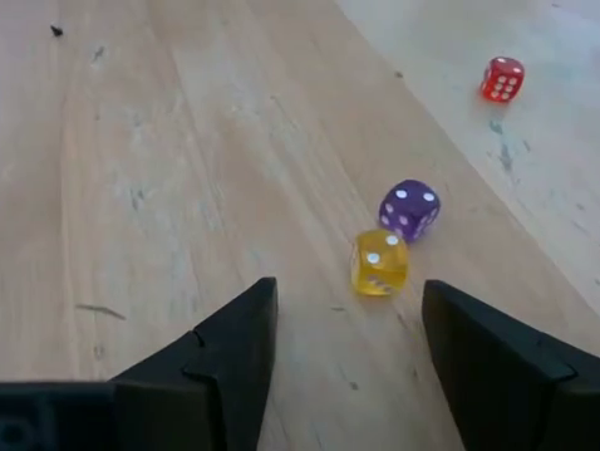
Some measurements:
Moving the tiny purple die @ (412, 205) toward the tiny red die @ (503, 74): up or down, as seen in the picture?
1: up
2: down
1
From the camera's view, to reach the tiny red die @ (503, 74), which way must the tiny purple die @ (412, 205) travel horizontally?
1: left
2: right
2
Is the tiny red die @ (503, 74) wider than a width of 0.033 meters?
1: Yes
2: No
2
